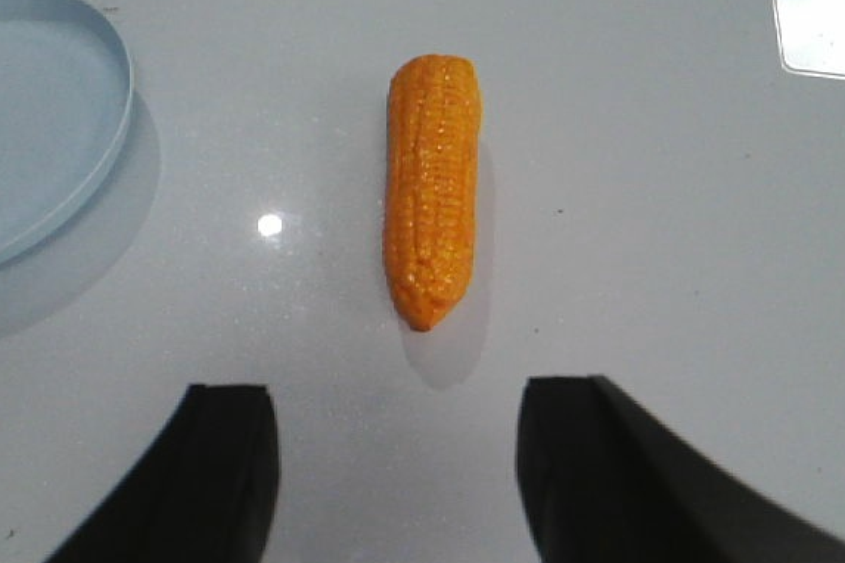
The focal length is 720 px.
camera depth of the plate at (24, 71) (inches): 15.4
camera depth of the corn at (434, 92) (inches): 12.8
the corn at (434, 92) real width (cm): 3.8
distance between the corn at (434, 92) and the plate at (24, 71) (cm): 22.6
